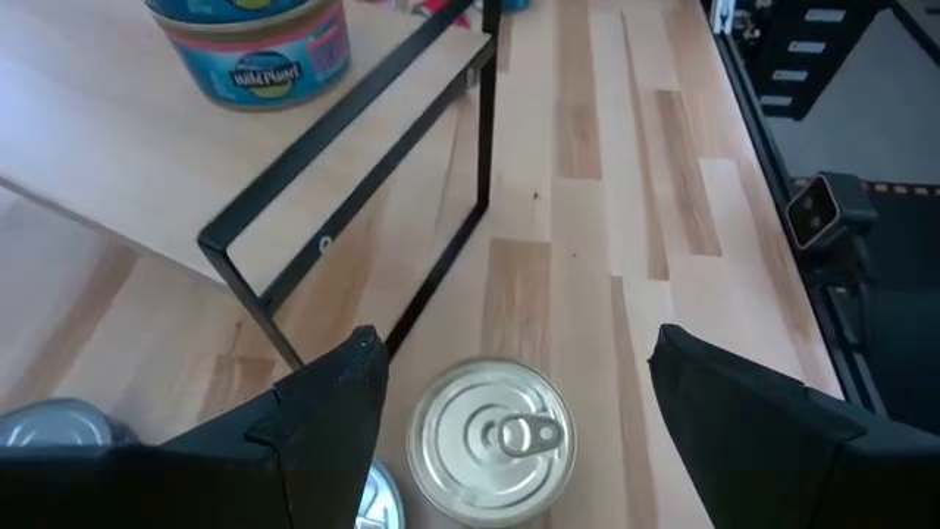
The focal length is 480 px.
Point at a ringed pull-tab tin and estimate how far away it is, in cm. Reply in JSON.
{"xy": [488, 444], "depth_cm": 24.2}
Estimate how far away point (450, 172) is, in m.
0.417
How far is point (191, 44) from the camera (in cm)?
19.8
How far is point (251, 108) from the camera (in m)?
0.224
